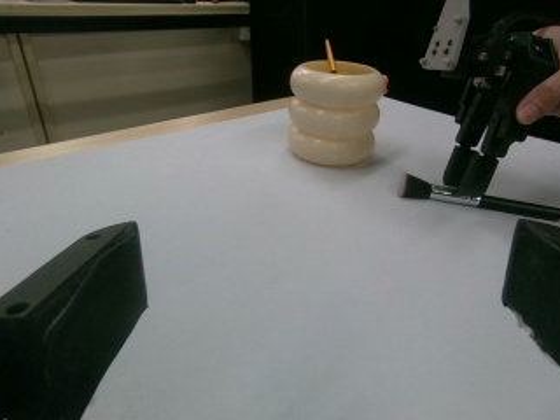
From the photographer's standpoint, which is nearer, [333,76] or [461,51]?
[461,51]

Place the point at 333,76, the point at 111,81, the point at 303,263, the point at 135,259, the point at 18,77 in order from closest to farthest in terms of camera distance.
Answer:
the point at 135,259 → the point at 303,263 → the point at 333,76 → the point at 18,77 → the point at 111,81

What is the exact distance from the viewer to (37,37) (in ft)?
4.214

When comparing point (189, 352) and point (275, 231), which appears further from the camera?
point (275, 231)

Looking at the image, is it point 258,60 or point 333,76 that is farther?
point 258,60

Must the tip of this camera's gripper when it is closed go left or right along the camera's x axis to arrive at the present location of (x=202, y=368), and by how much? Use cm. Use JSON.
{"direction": "left", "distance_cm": 5.2}

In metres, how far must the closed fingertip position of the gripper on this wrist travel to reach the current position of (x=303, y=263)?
0.166

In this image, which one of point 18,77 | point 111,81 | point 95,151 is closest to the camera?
point 95,151

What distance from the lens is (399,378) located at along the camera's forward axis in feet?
0.648

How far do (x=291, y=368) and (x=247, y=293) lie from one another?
0.062 m

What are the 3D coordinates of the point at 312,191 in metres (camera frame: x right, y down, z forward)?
(0.032, -0.018, 0.374)

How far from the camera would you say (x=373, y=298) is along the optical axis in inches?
9.79

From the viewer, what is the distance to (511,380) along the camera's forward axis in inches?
7.82

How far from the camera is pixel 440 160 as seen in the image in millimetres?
463

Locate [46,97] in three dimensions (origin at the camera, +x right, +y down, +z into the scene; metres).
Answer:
(-0.842, -0.407, 1.372)

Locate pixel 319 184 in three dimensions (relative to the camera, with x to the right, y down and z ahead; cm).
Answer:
(4.0, -2.6, 38.8)

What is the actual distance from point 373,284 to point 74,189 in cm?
28.0

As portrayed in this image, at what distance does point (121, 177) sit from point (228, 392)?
263 millimetres

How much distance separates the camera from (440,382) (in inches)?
7.73

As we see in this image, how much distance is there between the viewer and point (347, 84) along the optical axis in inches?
14.75

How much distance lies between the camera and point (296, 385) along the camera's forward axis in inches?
7.53

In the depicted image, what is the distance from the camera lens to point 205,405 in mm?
181

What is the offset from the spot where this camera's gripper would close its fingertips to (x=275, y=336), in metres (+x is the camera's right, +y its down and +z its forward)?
(-0.014, 0.065, 0.105)

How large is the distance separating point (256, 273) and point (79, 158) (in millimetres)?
269

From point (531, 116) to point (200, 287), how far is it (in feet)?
0.922

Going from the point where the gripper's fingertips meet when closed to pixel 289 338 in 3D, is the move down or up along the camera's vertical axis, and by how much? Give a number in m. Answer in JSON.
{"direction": "down", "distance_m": 0.066}

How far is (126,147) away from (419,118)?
44.2cm
